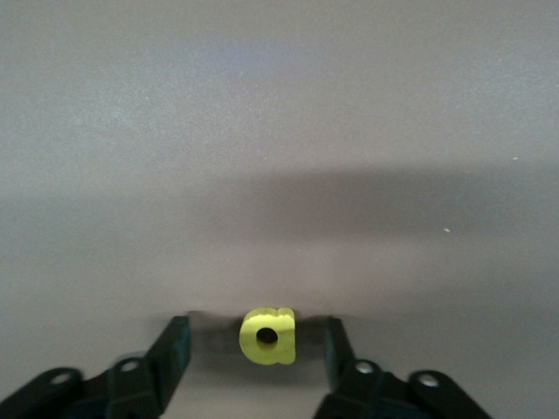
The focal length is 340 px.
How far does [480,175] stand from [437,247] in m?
0.035

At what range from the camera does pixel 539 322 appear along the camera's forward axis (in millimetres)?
150

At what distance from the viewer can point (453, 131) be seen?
0.457 ft

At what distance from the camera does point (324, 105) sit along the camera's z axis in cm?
14.0

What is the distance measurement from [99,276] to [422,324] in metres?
0.151

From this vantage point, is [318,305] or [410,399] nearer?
[410,399]

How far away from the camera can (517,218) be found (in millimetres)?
144

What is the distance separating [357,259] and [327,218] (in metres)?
0.023

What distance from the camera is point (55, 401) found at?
96 millimetres

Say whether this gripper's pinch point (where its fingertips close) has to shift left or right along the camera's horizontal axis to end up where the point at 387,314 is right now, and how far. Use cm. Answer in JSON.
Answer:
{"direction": "right", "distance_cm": 5.9}

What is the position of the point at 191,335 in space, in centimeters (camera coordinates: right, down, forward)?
(-4.3, 5.9, 16.0)

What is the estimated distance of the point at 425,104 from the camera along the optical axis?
5.44 inches

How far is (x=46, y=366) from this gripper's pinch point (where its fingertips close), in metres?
0.107

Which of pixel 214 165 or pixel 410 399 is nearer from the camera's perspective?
pixel 410 399

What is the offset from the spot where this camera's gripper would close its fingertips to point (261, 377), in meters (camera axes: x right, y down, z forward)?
(0.001, 0.020, -0.002)

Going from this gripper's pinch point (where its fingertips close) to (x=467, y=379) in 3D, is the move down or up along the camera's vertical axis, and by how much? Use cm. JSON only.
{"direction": "down", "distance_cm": 1.9}

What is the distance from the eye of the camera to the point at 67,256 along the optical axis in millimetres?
156

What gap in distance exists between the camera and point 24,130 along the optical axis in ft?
0.486

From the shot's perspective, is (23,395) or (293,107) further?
(293,107)

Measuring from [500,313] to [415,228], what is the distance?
0.184 feet

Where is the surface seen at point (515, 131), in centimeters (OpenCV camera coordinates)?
(9.7, -3.3, 13.8)

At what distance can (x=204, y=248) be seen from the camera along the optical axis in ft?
0.500

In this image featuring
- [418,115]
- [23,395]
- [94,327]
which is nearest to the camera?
[23,395]

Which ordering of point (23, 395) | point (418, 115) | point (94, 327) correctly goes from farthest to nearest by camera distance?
point (94, 327) > point (418, 115) > point (23, 395)

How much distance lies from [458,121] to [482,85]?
0.017 metres

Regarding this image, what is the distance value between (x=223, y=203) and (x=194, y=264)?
1.24 inches

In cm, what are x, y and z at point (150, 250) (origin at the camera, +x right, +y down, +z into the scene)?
(-6.0, 1.8, 15.4)
